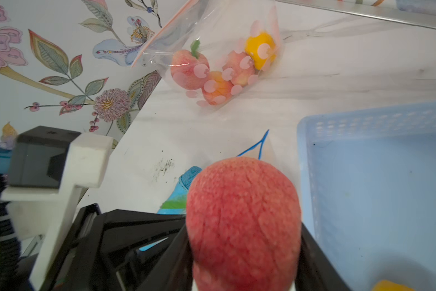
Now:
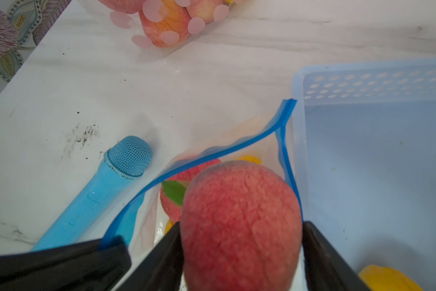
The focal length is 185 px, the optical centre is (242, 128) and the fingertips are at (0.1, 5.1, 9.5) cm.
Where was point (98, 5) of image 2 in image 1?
[180, 88]
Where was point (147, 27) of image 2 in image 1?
[206, 95]
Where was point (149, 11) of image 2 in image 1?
[207, 87]
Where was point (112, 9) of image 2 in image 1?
[187, 89]
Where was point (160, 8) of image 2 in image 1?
[213, 84]
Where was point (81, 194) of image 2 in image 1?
[163, 206]
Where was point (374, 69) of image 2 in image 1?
[361, 114]
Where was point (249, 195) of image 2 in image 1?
[252, 189]
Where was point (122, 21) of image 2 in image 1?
[192, 94]
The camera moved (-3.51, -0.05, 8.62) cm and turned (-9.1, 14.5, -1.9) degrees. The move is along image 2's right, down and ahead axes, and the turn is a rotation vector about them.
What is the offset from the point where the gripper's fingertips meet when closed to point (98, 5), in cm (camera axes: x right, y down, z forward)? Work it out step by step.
Match in image 1: (180, 88)
Lens distortion: small, but non-square pixels can throw off triangulation
Depth ≈ 19.7 cm
Right of the camera ≈ -15.3 cm
Down from the camera ≈ -12.2 cm
Offset = (right, down, depth) − fingertips = (-15.3, -12.2, 19.7) − (0.1, 5.1, 9.5) = (-15.4, -17.3, 10.2) cm
Would closing now pinch that exact spot? no
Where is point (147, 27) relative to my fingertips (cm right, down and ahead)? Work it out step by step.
Match in image 1: (206, 95)
Lens distortion: small, but non-square pixels can throw off triangulation
Depth ≈ 22.7 cm
Right of the camera ≈ -11.6 cm
Down from the camera ≈ -11.5 cm
Offset = (right, down, depth) − fingertips = (-11.6, -11.5, 22.7) − (0.1, 5.1, 9.5) = (-11.7, -16.6, 13.2) cm
Would closing now pinch that exact spot? no
